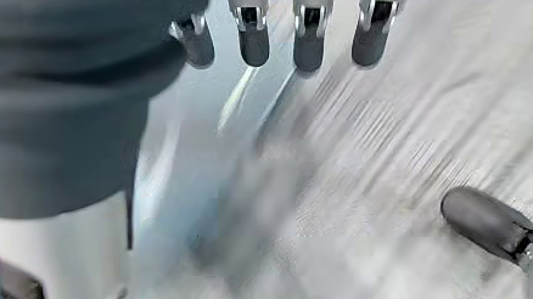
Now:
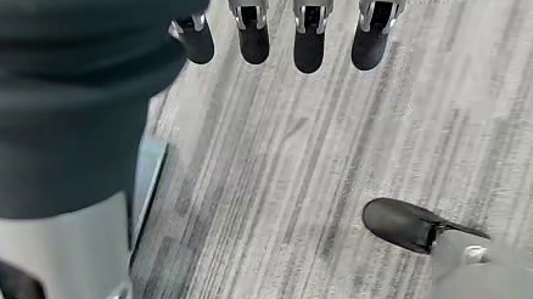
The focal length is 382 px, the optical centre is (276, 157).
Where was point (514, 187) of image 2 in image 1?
out of view
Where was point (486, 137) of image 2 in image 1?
out of view
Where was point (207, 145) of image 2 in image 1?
[339, 76]
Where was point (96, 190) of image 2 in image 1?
on the gripper
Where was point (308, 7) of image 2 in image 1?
on the gripper
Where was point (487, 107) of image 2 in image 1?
out of view
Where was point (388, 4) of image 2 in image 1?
on the gripper
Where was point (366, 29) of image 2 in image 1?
on the gripper
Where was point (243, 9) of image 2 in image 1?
on the gripper
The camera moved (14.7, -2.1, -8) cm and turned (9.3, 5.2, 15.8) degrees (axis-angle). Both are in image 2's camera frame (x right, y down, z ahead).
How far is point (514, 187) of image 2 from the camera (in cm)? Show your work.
In image 1: out of view, so can't triangulate
Estimated depth: about 56.9 cm
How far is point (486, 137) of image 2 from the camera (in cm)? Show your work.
In image 1: out of view, so can't triangulate
Estimated depth: about 58.7 cm
